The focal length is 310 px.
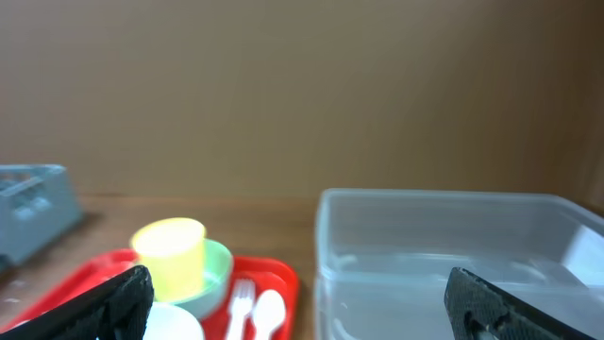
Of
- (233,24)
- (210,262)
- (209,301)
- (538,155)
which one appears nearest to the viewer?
(209,301)

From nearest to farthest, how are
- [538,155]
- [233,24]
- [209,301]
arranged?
[209,301] → [233,24] → [538,155]

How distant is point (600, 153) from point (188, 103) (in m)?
0.757

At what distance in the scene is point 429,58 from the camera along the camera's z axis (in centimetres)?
53.7

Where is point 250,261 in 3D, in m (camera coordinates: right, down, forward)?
(-0.067, 0.127, 0.424)

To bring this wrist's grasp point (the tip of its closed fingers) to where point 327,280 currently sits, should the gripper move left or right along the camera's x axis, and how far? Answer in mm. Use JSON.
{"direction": "right", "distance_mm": 24}

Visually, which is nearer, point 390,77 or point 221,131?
point 390,77

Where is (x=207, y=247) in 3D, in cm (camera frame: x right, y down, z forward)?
(-12.2, 10.4, 40.5)

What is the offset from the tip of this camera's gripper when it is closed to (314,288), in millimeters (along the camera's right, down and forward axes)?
(20, 118, 296)

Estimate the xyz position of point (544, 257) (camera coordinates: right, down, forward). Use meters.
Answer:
(0.333, 0.120, 0.412)

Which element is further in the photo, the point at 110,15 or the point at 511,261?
the point at 110,15

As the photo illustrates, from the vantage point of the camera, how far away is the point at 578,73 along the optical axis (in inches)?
20.65

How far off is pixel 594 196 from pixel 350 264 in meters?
0.489

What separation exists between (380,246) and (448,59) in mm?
348

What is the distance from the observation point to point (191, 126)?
0.610 meters

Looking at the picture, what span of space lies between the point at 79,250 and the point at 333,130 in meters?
0.474

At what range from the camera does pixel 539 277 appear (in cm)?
39.5

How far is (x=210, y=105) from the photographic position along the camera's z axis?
593 mm

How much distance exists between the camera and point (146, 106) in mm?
601

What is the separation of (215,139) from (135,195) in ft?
0.763

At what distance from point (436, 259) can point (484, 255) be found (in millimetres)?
69

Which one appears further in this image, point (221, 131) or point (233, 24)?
point (221, 131)

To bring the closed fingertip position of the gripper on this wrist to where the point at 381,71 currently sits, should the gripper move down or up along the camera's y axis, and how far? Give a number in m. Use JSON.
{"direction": "up", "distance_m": 0.211}

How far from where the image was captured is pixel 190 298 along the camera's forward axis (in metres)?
0.318

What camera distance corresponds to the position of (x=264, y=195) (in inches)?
25.69

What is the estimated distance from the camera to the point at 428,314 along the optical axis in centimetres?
28.8

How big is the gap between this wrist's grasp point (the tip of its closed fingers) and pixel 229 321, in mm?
294
